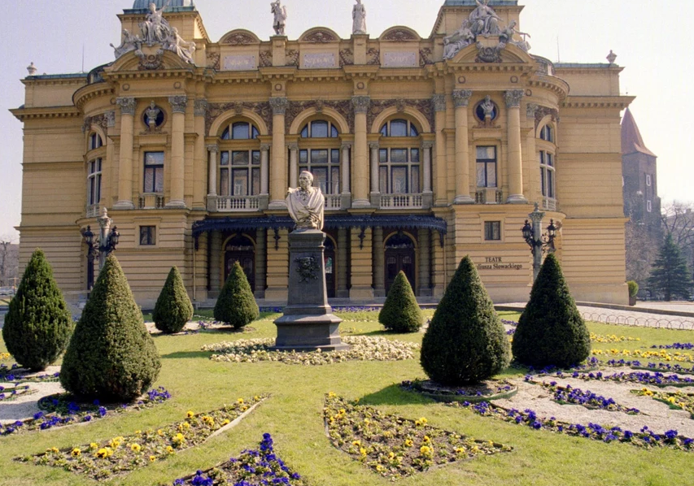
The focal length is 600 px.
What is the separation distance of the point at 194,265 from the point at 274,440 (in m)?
29.7

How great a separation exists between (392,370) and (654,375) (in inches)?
212

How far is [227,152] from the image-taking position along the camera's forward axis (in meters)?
38.0

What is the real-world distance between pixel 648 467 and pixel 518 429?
1.85 metres

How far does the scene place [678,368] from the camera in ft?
44.3

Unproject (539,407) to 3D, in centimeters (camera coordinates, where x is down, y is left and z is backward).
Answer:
(263, -308, -987)

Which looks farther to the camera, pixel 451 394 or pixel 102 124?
pixel 102 124

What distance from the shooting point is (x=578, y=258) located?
132ft

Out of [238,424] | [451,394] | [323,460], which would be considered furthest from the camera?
[451,394]

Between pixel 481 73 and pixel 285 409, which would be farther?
pixel 481 73

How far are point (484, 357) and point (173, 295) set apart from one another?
43.3ft

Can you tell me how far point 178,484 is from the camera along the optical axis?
6359 millimetres

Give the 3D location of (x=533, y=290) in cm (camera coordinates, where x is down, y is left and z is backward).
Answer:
(109, -429, -1414)

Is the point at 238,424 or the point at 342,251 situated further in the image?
the point at 342,251

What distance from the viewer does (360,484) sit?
6.52 meters

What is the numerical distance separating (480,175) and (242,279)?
19659 millimetres

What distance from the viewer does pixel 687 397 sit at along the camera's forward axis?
10666 mm

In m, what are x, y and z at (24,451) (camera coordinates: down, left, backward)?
(2.60, 4.02, -7.47)

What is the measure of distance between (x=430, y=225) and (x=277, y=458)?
28685 millimetres

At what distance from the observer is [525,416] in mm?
9113

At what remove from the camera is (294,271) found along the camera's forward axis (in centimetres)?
1612

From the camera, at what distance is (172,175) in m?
35.9

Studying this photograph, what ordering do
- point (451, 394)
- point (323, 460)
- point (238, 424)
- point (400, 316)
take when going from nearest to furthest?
1. point (323, 460)
2. point (238, 424)
3. point (451, 394)
4. point (400, 316)
